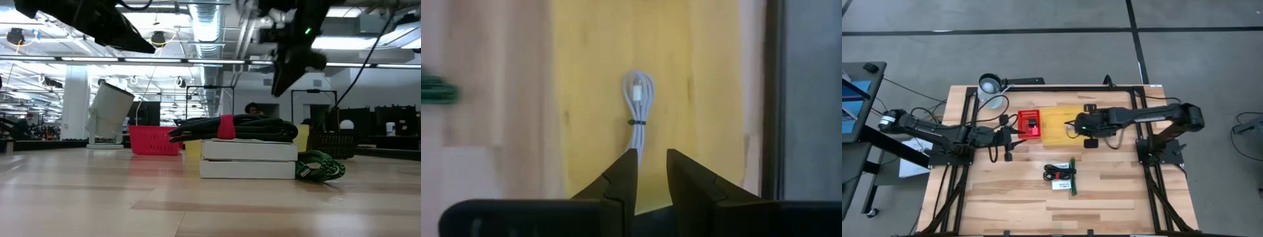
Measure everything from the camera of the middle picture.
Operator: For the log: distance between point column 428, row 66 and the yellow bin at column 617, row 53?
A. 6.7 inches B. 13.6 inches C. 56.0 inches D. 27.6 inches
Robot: A
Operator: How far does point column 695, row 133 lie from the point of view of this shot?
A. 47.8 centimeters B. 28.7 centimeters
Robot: B
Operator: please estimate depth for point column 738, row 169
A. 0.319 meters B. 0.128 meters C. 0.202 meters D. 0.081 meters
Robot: A
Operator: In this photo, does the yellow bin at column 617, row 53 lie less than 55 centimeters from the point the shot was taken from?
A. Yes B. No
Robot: A
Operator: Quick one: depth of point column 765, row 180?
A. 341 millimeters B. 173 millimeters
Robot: A
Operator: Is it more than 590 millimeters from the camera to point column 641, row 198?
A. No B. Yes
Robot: A
